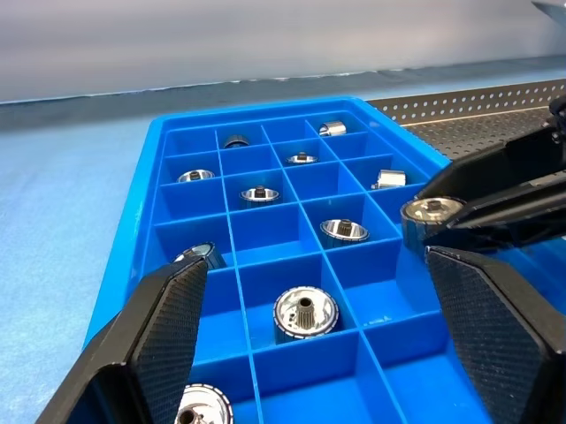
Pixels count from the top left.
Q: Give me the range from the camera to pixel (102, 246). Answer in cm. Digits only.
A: 28
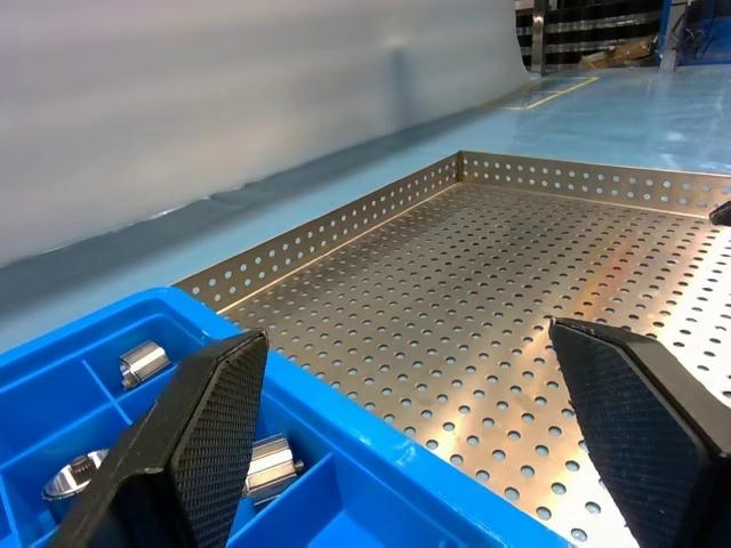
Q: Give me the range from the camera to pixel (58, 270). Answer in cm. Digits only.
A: 48
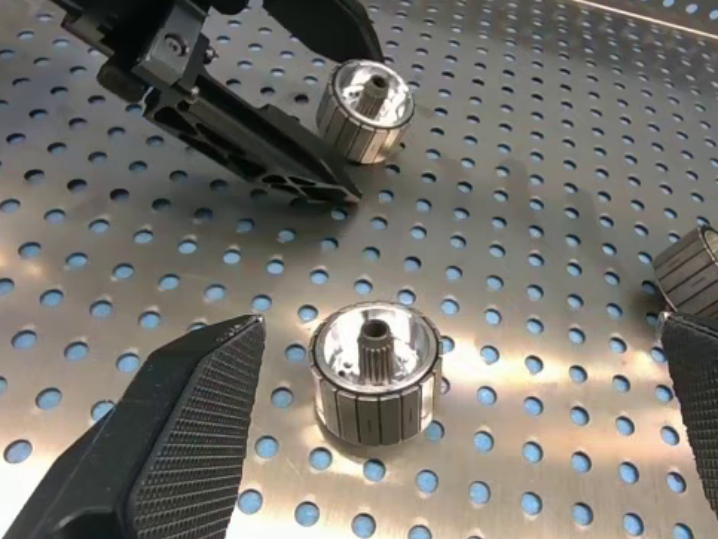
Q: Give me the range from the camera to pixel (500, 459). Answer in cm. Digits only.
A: 17
